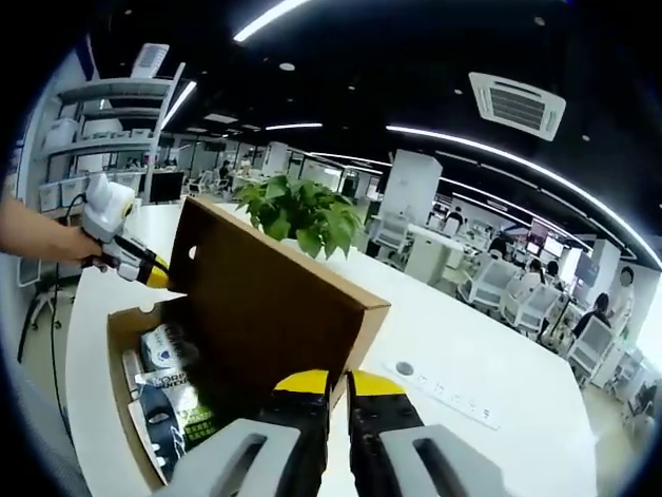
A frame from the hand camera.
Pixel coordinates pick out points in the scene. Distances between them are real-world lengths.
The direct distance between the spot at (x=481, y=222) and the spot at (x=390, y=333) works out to six hundred twenty-one centimetres.
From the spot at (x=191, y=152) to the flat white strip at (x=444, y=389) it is seven hundred ten centimetres.
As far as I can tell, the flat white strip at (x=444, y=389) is thirty-four centimetres from the camera.
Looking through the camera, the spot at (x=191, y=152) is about five hundred nine centimetres away.
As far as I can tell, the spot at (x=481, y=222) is five hundred fourteen centimetres from the camera.
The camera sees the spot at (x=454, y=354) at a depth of forty-six centimetres.
